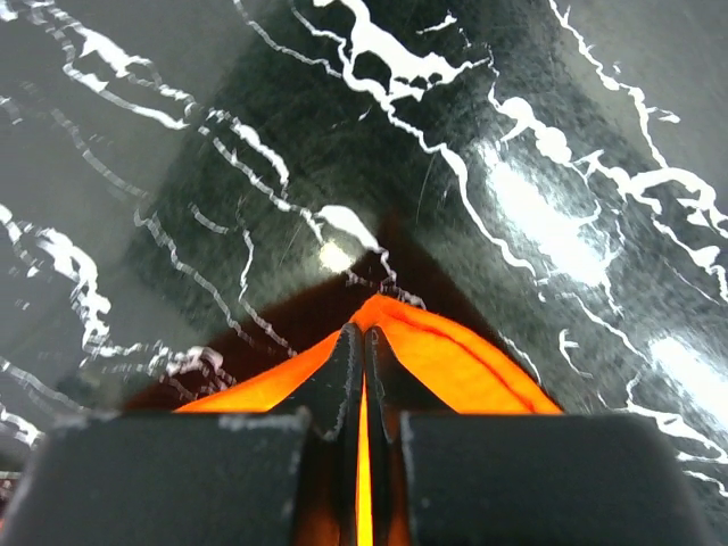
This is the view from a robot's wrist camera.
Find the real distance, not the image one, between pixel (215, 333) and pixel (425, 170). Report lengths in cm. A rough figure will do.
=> ~12 cm
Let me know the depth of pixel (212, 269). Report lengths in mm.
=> ~187 mm
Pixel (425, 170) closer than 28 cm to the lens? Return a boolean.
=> True
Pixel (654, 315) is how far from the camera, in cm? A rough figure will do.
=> ~17 cm
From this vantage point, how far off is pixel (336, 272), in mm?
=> ~180 mm
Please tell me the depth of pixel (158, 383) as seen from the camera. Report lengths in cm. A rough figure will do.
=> ~22 cm
